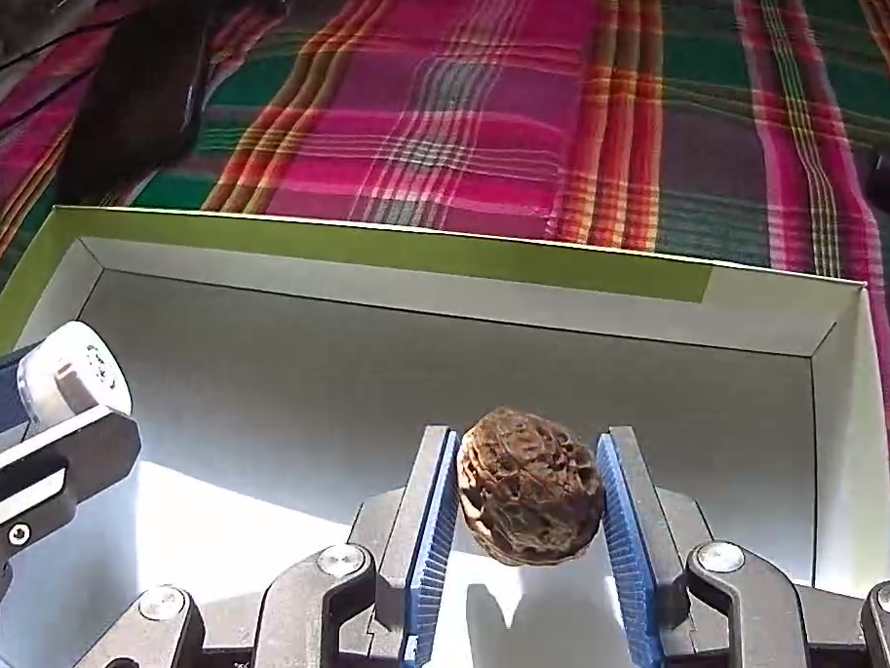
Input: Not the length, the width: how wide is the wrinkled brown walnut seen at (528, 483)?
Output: 0.026 metres
